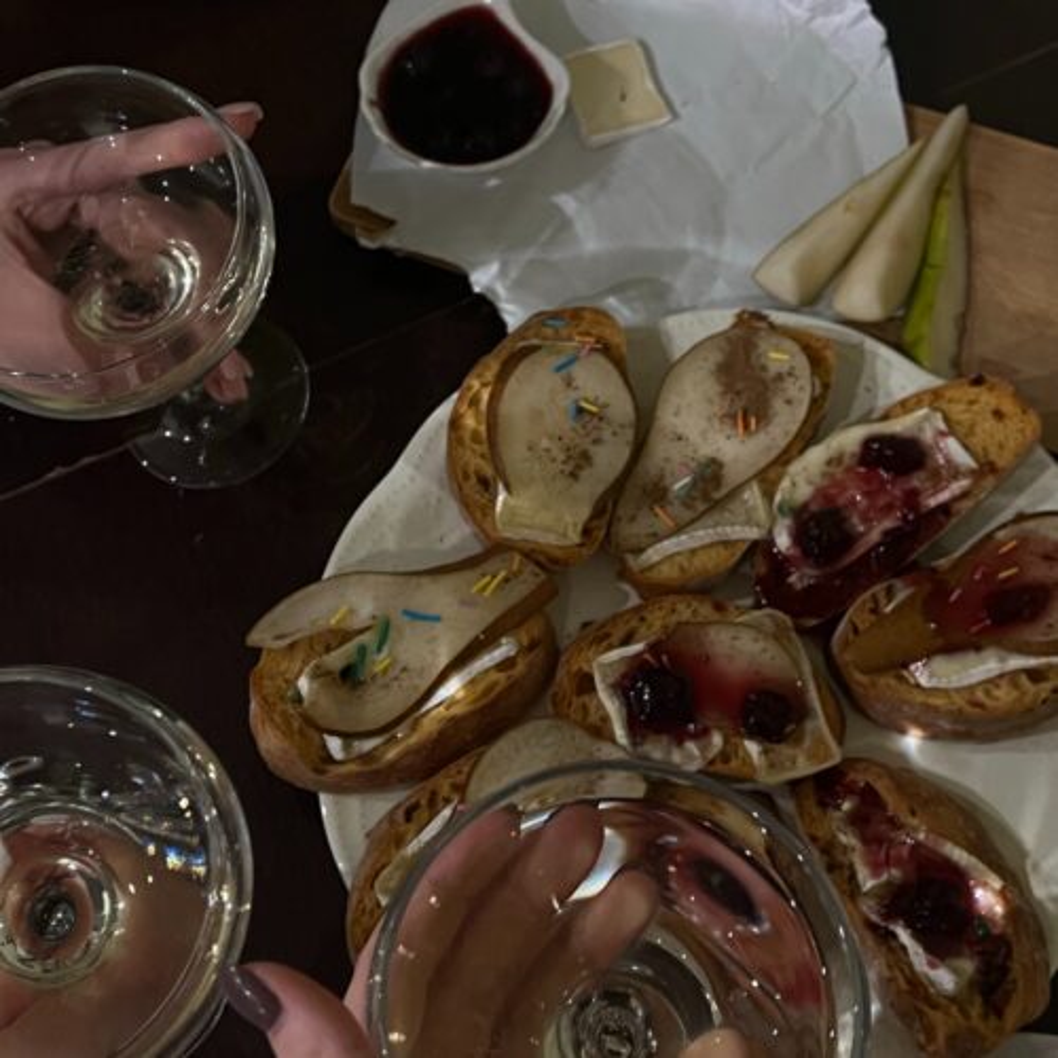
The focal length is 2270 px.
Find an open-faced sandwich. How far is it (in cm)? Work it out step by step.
Position in the image: (398, 669)
Edge pixels: (252, 726), (553, 595)
Span in the image = sqrt((553 - 252)^2 + (726 - 595)^2) = 328 px
Actual span ≈ 10.5 cm
Depth = focal length * actual span / span in the image = 2270 * 10.5 / 328 = 72.7 cm
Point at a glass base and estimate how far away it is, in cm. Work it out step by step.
Position in the image: (231, 428)
Edge pixels: (161, 479), (303, 360)
Span in the image = sqrt((303 - 161)^2 + (479 - 360)^2) = 185 px
Actual span ≈ 6.5 cm
Depth = focal length * actual span / span in the image = 2270 * 6.5 / 185 = 79.8 cm
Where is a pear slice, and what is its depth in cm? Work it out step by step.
Position in the image: (398, 633)
Edge pixels: (299, 680), (546, 576)
Span in the image = sqrt((546 - 299)^2 + (680 - 576)^2) = 268 px
Actual span ≈ 8.6 cm
Depth = focal length * actual span / span in the image = 2270 * 8.6 / 268 = 72.8 cm
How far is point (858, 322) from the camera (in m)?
0.775
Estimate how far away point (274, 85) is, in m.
0.810
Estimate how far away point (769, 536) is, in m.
0.737
